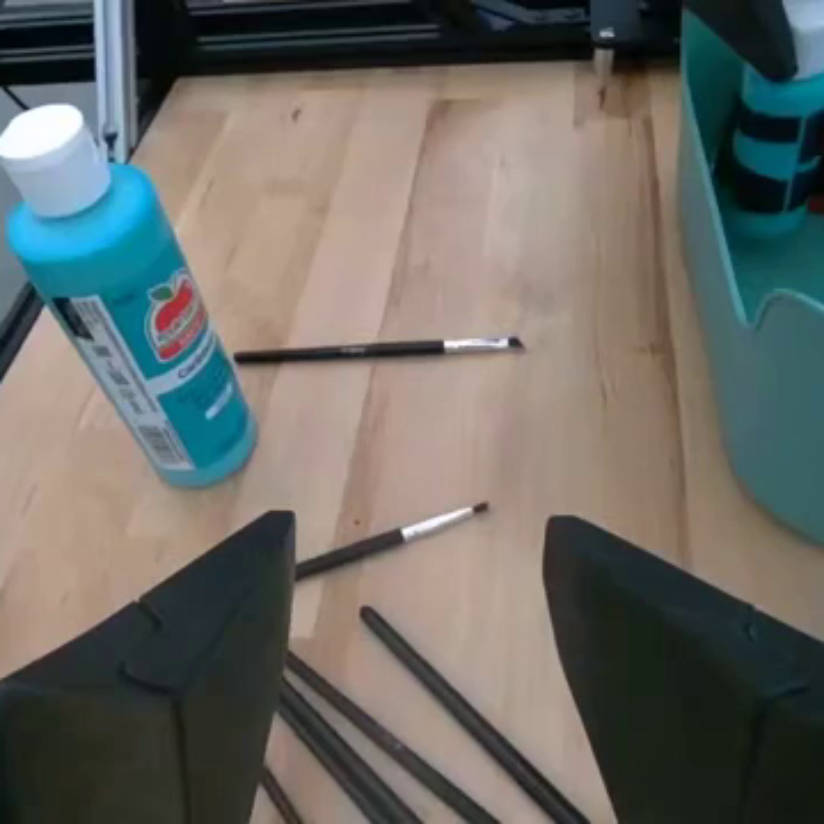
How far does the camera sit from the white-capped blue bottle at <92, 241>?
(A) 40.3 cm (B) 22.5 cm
(B)
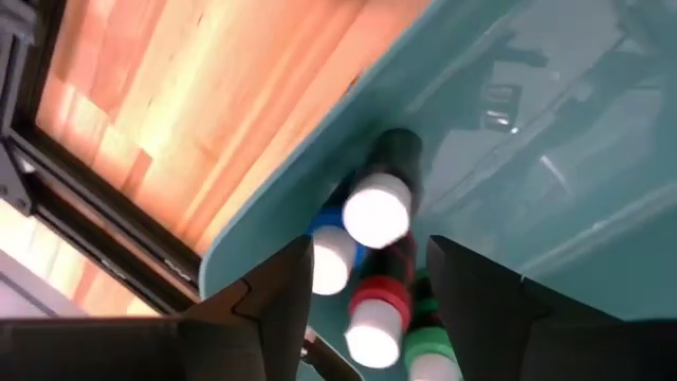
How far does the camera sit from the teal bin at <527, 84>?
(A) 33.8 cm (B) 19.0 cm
(B)
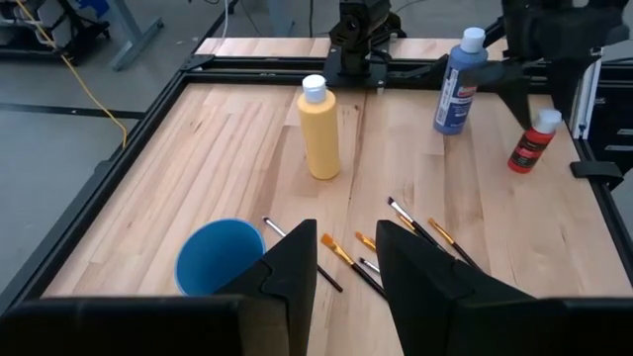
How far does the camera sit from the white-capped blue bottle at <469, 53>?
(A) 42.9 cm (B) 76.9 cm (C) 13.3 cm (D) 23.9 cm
(A)
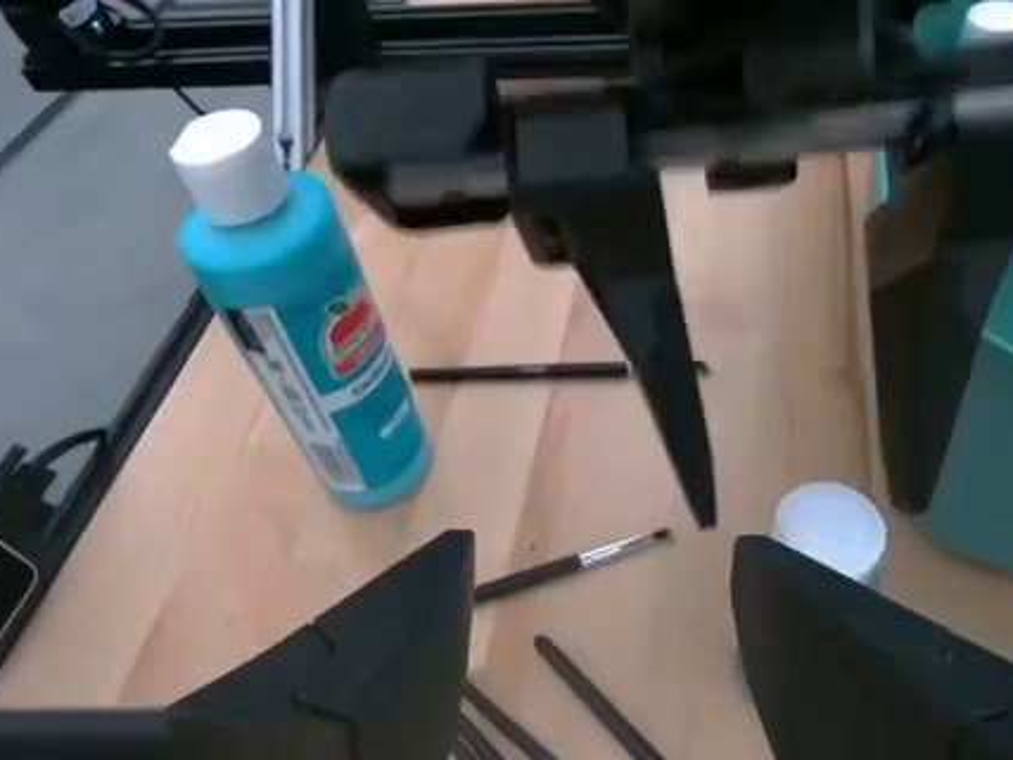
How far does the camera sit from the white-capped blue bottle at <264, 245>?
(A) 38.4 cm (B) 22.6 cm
(B)
